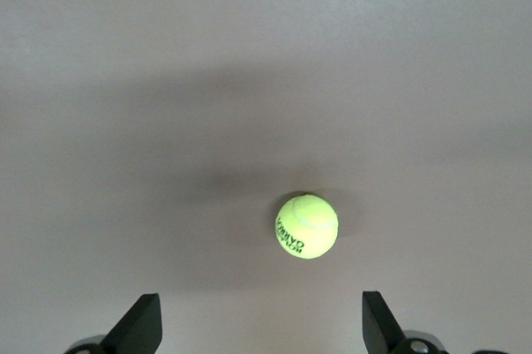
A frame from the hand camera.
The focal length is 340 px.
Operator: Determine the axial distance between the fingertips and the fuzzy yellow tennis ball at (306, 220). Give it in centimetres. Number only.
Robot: 18.5
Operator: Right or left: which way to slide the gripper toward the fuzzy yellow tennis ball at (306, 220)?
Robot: right
